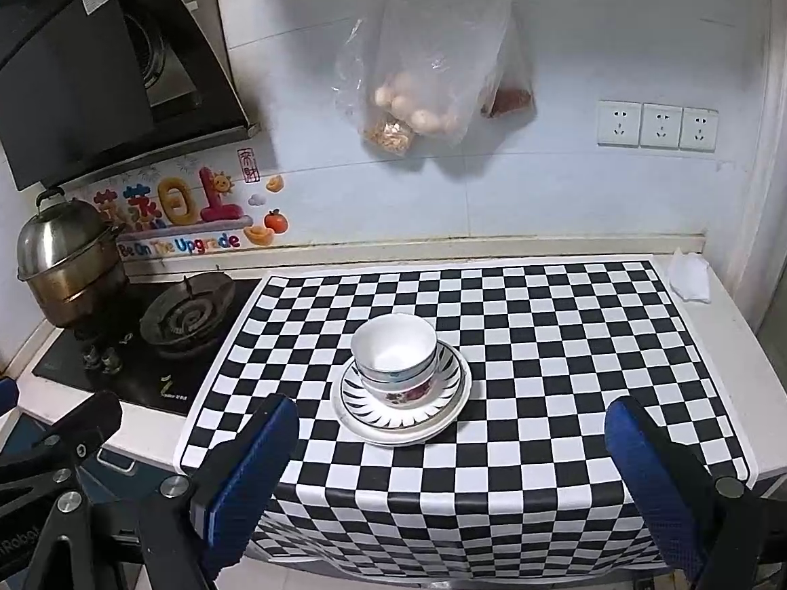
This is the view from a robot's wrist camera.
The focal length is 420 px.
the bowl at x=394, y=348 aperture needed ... 0.110 m
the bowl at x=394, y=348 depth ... 0.546 m
